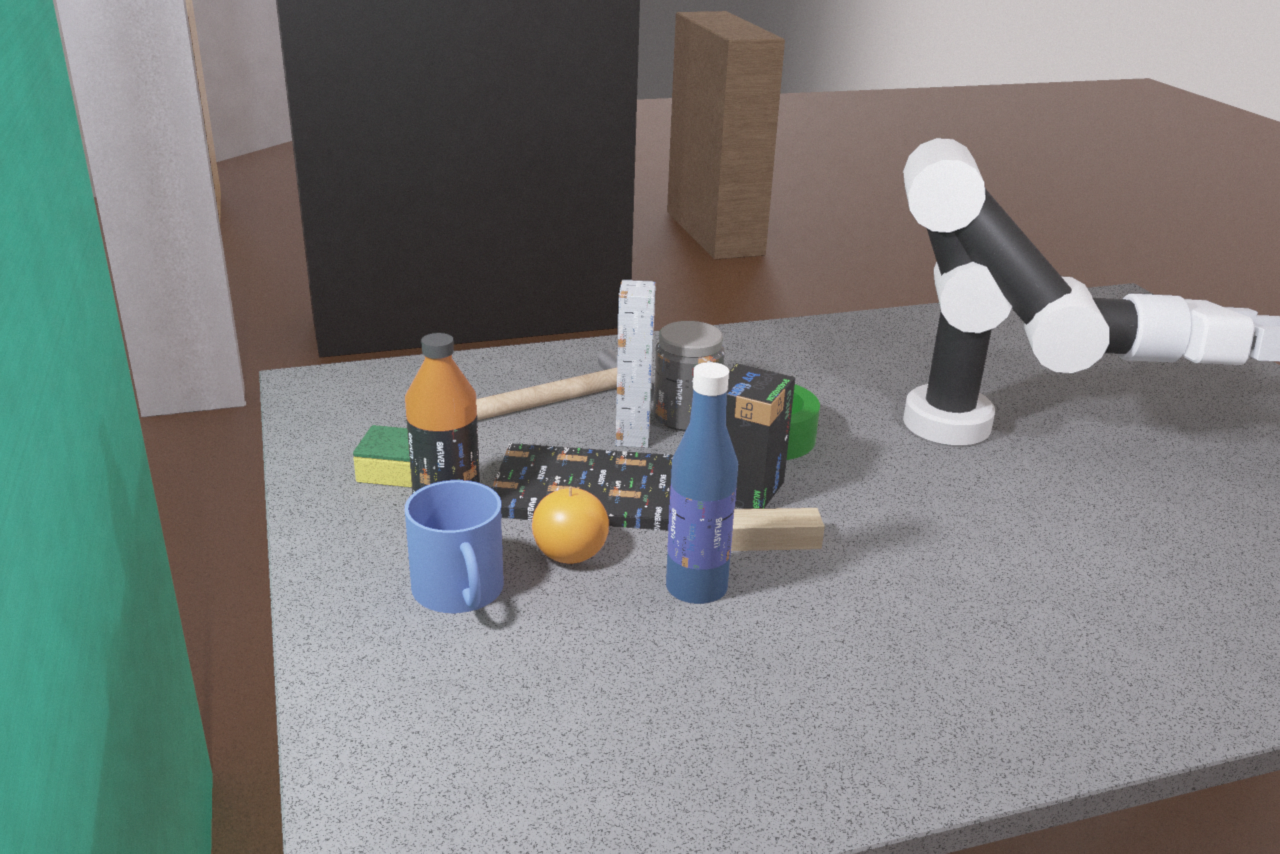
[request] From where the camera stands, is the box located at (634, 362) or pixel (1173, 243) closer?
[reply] box located at (634, 362)
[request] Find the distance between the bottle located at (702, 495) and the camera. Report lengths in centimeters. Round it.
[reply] 102
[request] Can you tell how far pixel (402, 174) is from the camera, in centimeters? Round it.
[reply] 289
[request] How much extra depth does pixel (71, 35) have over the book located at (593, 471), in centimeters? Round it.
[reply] 106
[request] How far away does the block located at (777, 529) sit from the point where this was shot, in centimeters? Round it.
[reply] 115
